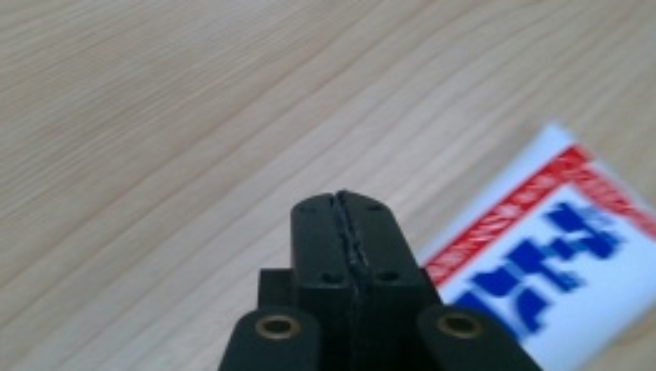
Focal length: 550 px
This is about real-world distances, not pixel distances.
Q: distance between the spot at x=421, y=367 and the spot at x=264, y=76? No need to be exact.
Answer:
0.14 m
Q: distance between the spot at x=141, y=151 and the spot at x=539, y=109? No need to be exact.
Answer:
0.14 m
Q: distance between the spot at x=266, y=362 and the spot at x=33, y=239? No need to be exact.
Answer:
0.12 m
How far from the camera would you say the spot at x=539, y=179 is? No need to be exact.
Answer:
0.18 m
